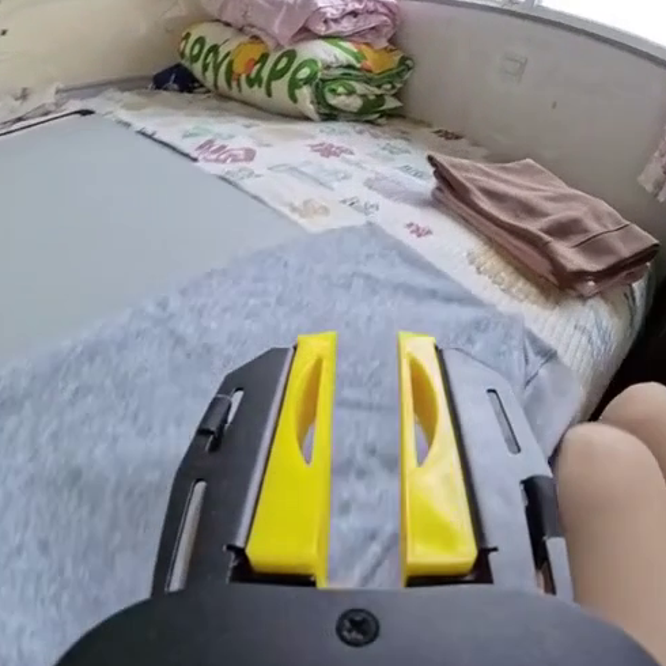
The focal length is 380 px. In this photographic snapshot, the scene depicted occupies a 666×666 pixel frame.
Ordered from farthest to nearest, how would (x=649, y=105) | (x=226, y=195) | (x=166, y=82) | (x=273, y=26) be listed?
(x=166, y=82)
(x=273, y=26)
(x=649, y=105)
(x=226, y=195)

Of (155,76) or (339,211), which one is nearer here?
(339,211)

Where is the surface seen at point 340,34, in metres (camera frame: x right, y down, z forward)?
(0.006, -1.260, 1.328)

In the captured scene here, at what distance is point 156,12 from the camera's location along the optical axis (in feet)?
5.520

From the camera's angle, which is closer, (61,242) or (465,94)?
(61,242)

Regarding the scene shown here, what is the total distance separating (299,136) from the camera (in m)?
1.175

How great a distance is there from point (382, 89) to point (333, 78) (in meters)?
0.312

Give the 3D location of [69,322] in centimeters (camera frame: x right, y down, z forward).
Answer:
(-30.9, -1.1, 39.2)

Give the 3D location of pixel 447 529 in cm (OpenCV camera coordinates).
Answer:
(2.1, 3.8, 6.6)

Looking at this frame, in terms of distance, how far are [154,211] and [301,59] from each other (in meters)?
1.087

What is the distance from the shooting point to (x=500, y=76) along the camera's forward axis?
4.308ft

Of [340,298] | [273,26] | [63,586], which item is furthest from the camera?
[273,26]

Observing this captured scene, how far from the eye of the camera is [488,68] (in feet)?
4.374

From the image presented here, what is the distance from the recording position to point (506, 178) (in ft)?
2.820

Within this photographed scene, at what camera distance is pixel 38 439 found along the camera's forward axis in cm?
25.9

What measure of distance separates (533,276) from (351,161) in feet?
2.035

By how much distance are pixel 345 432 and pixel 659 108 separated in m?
1.568

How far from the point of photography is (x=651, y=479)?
0.278m

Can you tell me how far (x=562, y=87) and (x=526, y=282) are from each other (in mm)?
1148

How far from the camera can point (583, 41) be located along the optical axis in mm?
1000

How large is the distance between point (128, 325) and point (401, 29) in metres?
1.926

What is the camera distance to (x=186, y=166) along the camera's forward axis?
80.3 centimetres

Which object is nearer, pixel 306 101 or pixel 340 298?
pixel 340 298
